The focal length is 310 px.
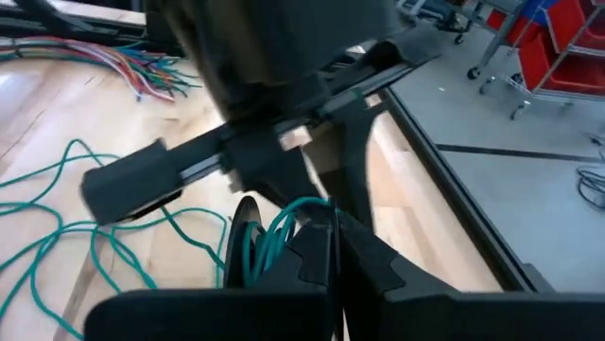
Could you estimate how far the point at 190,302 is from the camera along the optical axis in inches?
1.35

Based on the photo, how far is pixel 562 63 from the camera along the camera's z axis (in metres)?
2.364

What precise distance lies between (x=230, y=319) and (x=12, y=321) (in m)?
0.250

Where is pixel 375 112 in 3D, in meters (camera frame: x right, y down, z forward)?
(0.036, -0.030, 0.152)

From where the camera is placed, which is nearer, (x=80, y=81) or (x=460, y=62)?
(x=80, y=81)

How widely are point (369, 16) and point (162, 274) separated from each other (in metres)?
0.229

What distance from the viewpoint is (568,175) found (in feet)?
6.632

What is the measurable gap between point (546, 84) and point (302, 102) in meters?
3.009

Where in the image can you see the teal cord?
(288, 210)

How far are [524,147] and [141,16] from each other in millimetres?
2506

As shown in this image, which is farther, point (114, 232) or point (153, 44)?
point (153, 44)

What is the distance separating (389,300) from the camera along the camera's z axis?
55mm

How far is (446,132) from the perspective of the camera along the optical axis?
6.949 ft

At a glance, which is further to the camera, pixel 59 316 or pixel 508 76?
pixel 508 76

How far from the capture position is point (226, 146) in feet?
0.435

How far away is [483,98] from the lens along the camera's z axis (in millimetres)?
2698

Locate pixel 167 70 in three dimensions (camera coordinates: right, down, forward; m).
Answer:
(-0.200, -0.149, 0.446)

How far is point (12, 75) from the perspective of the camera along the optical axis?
377 millimetres
